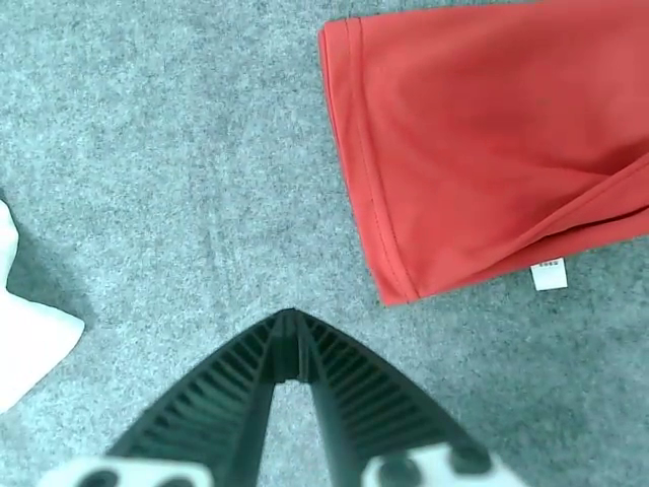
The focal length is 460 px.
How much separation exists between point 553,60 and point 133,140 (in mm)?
221

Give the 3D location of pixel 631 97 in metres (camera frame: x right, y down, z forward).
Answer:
(0.152, -0.072, 0.225)

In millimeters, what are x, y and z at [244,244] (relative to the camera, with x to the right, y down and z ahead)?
(-43, 0, 253)

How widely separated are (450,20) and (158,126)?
0.528 feet

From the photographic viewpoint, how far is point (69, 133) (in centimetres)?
25.5

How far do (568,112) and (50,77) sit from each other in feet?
0.90

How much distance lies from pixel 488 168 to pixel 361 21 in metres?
0.10

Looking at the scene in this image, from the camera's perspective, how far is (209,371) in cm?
10.1

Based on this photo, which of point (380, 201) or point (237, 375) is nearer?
point (237, 375)

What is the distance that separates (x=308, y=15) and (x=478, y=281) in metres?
0.16

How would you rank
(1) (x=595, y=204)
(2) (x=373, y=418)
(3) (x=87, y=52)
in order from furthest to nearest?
(3) (x=87, y=52), (1) (x=595, y=204), (2) (x=373, y=418)

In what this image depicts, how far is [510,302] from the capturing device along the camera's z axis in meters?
0.24

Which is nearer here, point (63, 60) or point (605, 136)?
point (605, 136)

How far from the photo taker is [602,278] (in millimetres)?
239

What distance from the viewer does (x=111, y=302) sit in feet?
0.86

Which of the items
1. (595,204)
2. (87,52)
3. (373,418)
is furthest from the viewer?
(87,52)

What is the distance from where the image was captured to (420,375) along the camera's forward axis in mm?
252

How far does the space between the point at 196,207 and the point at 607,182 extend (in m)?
0.21

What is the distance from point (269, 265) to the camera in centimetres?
25.3

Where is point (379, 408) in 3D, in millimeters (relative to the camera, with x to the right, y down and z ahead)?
(11, 32, 89)

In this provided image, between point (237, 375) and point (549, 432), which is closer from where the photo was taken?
point (237, 375)

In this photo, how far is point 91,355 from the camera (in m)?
0.27

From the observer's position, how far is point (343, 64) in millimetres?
233
